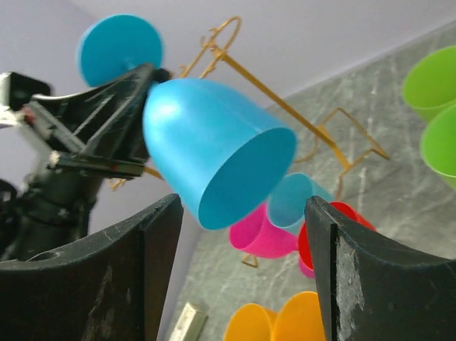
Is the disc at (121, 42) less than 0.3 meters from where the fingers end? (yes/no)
Yes.

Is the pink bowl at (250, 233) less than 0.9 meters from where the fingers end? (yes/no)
Yes.

